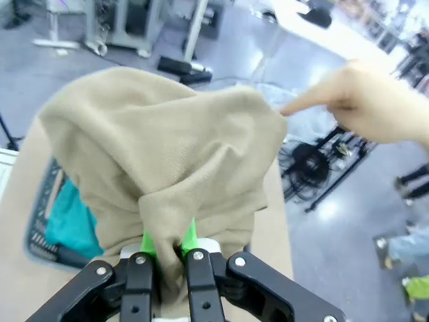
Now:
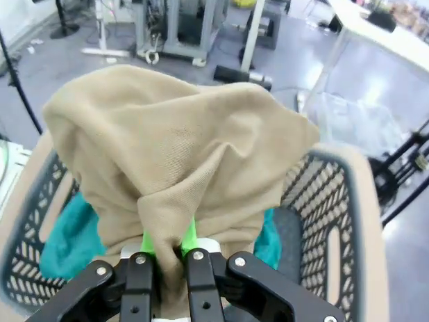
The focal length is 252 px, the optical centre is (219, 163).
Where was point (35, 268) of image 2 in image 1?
[42, 238]
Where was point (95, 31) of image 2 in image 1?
[45, 21]
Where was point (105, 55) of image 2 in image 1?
[57, 46]
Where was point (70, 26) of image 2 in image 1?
[22, 15]
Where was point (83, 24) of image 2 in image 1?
[34, 13]
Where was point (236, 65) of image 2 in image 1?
[179, 55]
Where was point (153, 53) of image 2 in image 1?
[101, 45]
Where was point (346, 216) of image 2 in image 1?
hidden
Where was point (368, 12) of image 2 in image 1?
[307, 8]
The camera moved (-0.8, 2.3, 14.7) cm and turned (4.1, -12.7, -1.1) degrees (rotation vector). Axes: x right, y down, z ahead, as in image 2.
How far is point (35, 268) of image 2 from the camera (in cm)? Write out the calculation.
In image 1: (42, 238)
Lens distortion: too large to triangulate
Depth ≈ 18.5 cm
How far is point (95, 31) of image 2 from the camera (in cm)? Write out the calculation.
In image 1: (45, 21)
Lens distortion: too large to triangulate
Depth ≈ 212.1 cm
